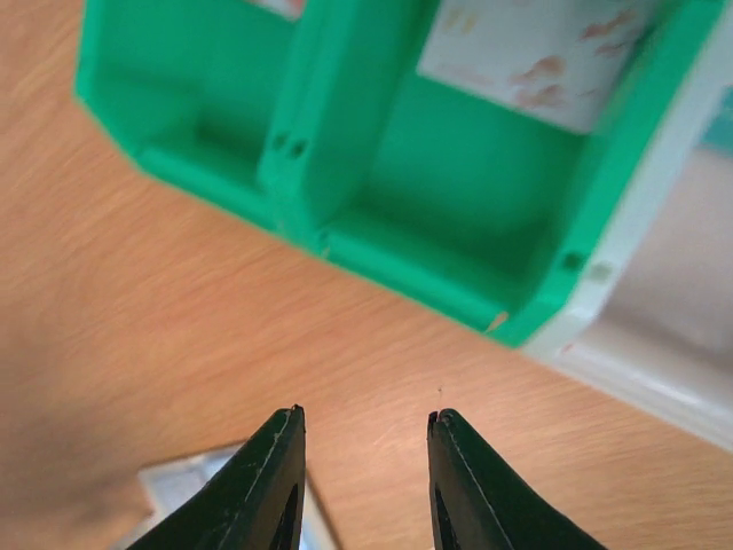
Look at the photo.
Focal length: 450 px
- From the fingertips, how far forward (along the gripper axis) is the green tray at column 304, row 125? (Unit: centimeters)
- 11.3 centimetres from the fingertips.
- In this wrist-cam shot, is the green tray right of the fingers? (Y/N)
- N
- Where does the green tray lie vertically with respect to the gripper's line of approach, according to the wrist camera? (Unit: centimeters)
- Moving 4.7 centimetres up aligns it.
